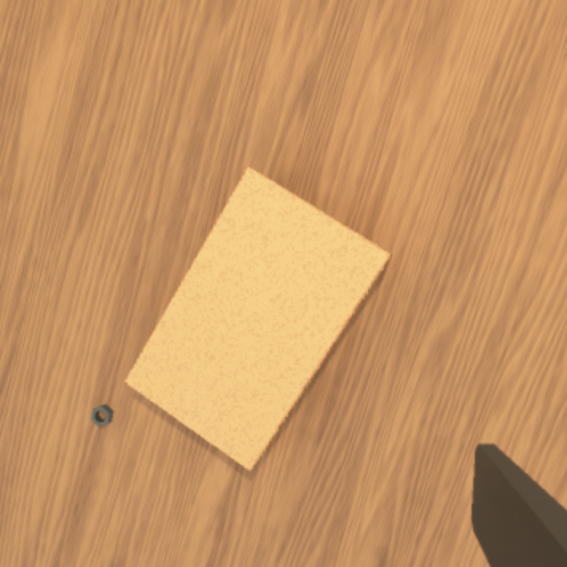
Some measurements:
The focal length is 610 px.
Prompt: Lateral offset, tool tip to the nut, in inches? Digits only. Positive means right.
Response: -3.1

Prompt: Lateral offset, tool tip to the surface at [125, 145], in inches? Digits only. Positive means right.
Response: -2.5

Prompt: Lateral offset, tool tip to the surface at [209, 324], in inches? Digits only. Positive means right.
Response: -0.7

